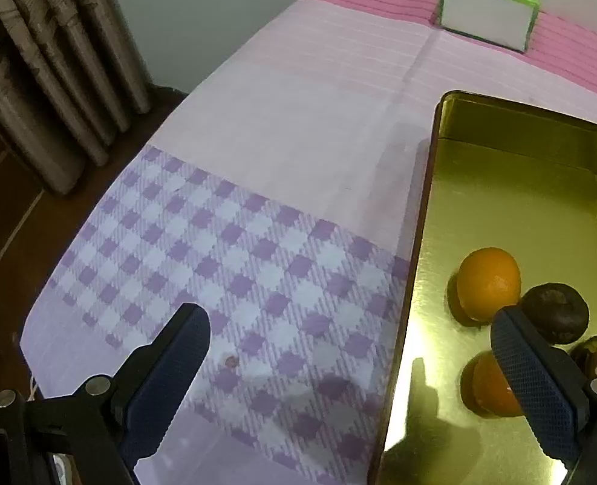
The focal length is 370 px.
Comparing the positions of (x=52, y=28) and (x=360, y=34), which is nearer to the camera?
(x=360, y=34)

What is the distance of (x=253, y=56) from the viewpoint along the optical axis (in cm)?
31.6

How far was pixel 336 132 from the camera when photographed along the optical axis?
0.260 meters

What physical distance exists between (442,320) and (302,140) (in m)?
0.156

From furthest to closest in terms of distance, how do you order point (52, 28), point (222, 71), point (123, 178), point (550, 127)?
point (52, 28)
point (222, 71)
point (123, 178)
point (550, 127)

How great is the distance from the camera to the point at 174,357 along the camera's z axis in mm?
92

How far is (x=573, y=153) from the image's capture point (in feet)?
0.685

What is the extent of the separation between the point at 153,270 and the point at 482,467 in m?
0.227

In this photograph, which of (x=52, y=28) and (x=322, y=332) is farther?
(x=52, y=28)

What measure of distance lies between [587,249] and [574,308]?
6.6 cm

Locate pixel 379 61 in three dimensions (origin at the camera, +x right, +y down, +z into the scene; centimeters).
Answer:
(6.9, -15.9, 29.4)

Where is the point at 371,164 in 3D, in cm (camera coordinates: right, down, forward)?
(4.9, -5.3, 24.3)

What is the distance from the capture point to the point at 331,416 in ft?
0.590

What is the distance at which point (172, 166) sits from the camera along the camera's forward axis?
0.266 metres

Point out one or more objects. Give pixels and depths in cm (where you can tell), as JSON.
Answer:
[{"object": "curtain", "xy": [27, 6]}, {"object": "gold tin tray", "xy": [523, 193], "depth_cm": 21.7}]

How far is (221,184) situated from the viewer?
0.825ft

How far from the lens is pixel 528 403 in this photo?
0.077 m

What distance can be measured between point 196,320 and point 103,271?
16.7 centimetres
